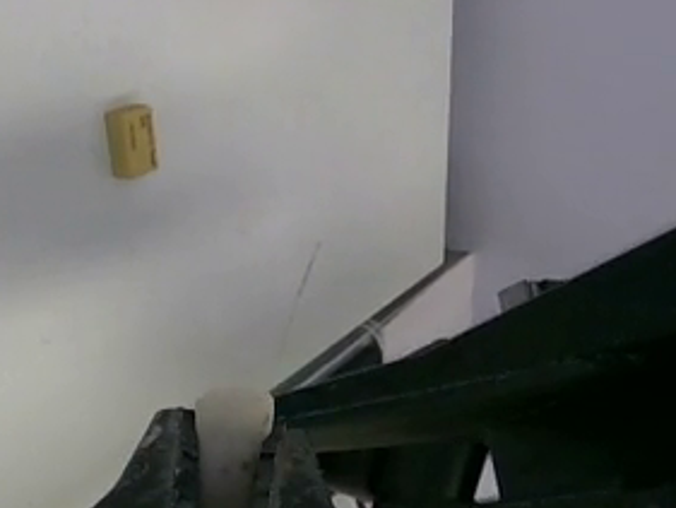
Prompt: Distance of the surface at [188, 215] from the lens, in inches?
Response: 20.7

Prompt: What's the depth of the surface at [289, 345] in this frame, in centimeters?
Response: 64.7

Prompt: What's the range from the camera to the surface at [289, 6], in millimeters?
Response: 581

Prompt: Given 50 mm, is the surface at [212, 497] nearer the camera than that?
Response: No.

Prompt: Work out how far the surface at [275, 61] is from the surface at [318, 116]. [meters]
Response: 0.066

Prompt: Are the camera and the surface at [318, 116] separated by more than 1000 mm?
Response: No.

